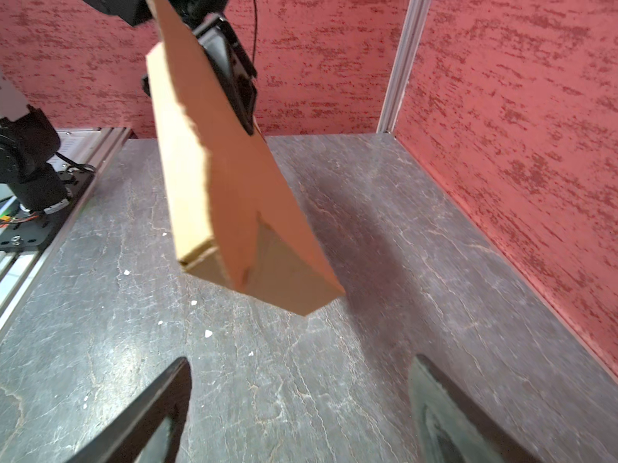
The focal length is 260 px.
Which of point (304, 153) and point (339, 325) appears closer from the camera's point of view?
point (339, 325)

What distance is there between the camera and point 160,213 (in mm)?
454

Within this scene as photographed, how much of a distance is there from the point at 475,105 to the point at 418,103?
185mm

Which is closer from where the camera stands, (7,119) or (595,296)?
(7,119)

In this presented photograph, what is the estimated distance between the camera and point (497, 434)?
2.55 inches

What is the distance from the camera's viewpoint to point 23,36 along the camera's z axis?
50.5cm

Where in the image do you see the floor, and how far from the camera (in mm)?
(370, 249), 442 mm

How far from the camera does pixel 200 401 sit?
0.27 metres

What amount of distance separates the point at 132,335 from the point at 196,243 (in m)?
0.29

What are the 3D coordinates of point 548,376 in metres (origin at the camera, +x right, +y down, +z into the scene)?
(0.280, 0.160, 0.325)

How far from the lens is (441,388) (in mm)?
79

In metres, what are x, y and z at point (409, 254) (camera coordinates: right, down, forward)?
(0.164, 0.035, 0.440)

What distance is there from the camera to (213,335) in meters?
0.32

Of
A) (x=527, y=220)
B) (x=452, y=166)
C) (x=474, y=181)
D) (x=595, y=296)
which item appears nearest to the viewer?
(x=595, y=296)

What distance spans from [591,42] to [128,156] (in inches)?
31.64

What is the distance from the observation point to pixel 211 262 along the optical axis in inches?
4.22

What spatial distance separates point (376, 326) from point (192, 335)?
23.2 cm

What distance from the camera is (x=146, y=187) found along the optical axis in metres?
0.50
